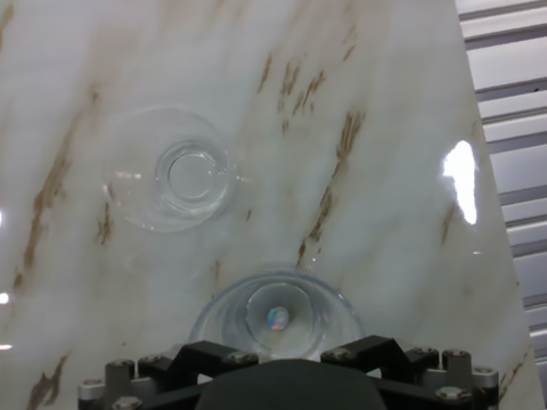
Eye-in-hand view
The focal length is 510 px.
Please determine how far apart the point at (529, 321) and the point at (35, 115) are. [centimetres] 39.2 cm
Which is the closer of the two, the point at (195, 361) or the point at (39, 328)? the point at (195, 361)
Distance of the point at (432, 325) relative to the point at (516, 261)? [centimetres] 7.9 cm
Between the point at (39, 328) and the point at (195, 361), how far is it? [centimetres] 25.4 cm
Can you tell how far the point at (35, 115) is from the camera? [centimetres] 38.0 cm
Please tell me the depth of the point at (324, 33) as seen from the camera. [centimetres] 37.7 cm
